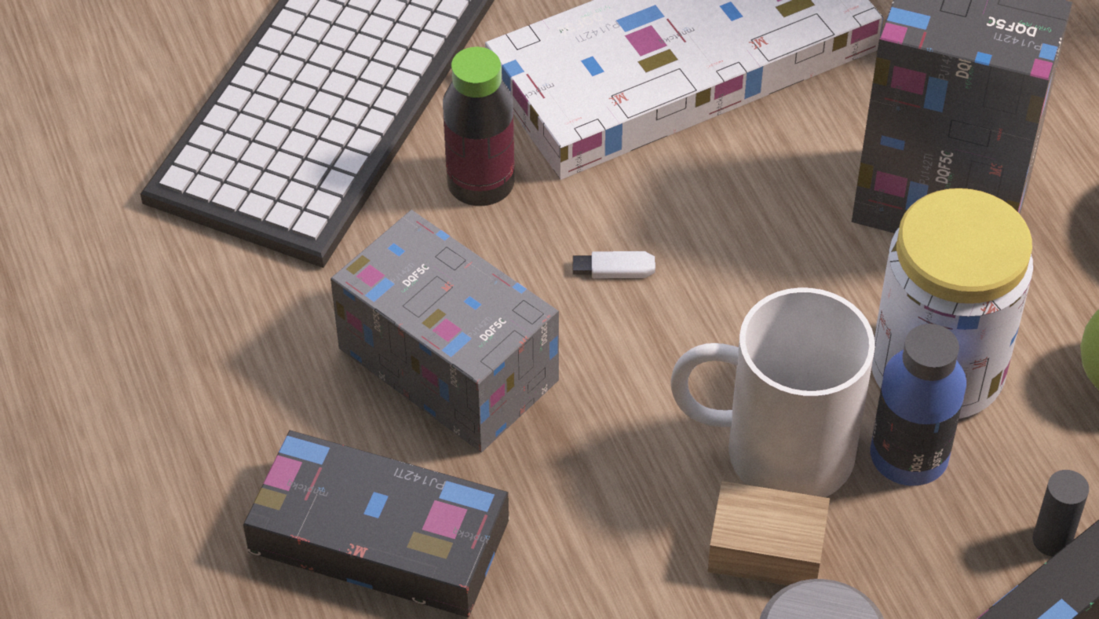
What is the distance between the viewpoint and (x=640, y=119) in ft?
5.055

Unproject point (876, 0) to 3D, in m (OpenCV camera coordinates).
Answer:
(0.224, -0.212, 1.645)

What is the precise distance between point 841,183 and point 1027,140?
16.1cm

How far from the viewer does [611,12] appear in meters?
1.593

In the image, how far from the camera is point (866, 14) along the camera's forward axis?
1.591m

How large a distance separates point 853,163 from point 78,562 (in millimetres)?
554

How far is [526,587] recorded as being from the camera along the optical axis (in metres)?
1.362

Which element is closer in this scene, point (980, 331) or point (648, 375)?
point (980, 331)

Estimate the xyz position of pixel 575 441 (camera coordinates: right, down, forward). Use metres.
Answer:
(0.016, 0.078, 1.422)

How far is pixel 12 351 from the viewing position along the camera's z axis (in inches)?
57.64

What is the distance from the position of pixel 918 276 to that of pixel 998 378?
4.28 inches

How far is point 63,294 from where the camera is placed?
149.1cm

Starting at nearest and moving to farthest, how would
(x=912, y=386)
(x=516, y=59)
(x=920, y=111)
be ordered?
(x=912, y=386), (x=920, y=111), (x=516, y=59)

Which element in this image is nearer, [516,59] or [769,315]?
[769,315]

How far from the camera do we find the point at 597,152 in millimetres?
1544

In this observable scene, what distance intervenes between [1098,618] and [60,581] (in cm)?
58.4

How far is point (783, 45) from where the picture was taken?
1.574 meters
